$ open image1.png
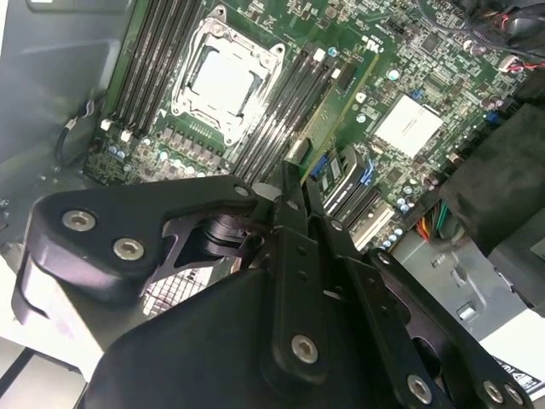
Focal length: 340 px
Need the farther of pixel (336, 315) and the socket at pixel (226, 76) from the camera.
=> The socket at pixel (226, 76)
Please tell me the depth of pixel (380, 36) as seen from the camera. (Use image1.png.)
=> 10.7 in
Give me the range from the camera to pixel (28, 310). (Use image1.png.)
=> 3.0 in
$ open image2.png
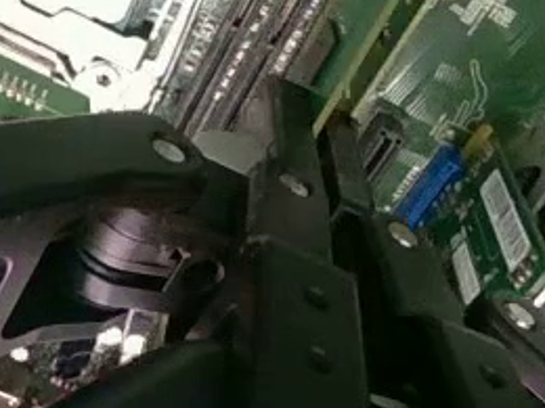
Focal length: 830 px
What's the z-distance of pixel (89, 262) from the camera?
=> 4.3 in
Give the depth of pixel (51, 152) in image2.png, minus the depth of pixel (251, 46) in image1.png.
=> -7.0 in
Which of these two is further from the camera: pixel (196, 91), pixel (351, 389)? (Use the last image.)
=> Pixel (196, 91)
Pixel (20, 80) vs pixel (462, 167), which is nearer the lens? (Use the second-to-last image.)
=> Pixel (20, 80)
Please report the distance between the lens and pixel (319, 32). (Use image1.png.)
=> 10.7 in
